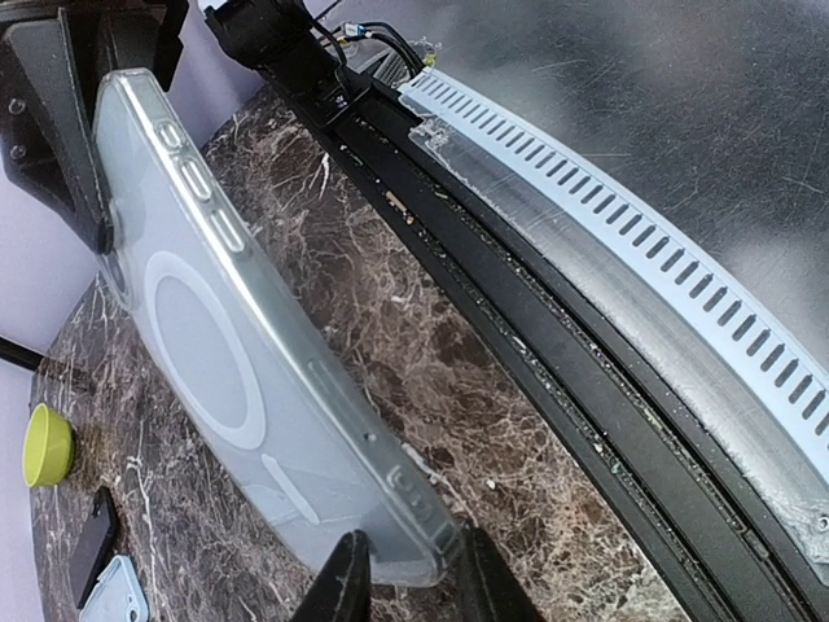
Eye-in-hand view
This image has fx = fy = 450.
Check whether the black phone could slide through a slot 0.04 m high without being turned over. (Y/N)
Y
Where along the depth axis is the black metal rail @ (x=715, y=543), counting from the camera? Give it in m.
0.150 m
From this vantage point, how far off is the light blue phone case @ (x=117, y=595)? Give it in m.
0.311 m
